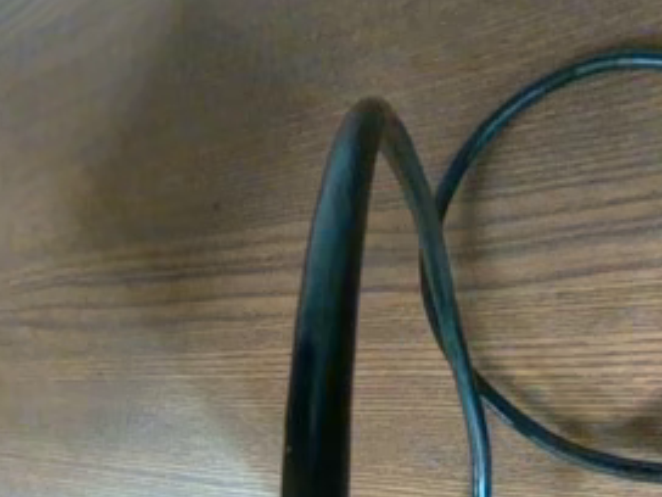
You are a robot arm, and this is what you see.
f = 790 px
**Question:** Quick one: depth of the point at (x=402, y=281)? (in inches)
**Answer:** 10.8 in

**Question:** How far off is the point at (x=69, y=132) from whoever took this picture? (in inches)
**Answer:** 16.2 in

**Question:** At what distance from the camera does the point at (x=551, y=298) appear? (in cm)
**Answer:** 24.0 cm

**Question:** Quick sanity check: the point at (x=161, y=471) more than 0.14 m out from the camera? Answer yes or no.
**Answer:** Yes

